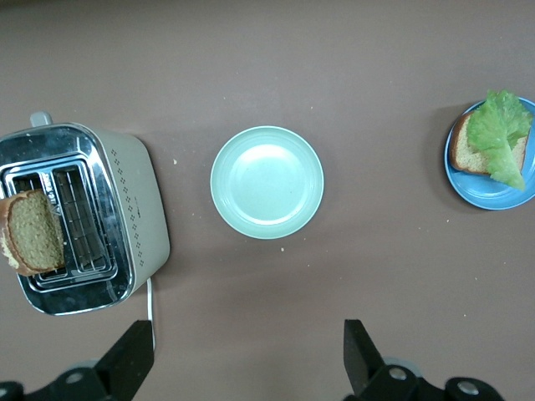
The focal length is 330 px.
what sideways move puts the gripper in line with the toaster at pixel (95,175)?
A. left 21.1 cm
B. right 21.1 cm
A. left 21.1 cm
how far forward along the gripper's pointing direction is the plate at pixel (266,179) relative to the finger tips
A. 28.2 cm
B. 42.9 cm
B. 42.9 cm
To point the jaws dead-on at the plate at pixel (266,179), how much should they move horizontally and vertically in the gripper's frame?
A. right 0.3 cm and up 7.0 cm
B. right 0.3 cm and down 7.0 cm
A. right 0.3 cm and up 7.0 cm
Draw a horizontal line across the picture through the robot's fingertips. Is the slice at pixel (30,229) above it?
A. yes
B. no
A. yes
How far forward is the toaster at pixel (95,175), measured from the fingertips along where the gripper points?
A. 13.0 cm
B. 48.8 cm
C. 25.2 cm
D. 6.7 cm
C. 25.2 cm
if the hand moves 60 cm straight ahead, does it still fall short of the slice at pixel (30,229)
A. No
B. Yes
A. No
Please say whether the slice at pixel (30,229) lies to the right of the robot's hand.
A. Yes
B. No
B. No
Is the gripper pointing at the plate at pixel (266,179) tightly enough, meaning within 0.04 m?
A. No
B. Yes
A. No
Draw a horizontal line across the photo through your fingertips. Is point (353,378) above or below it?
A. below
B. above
A. below
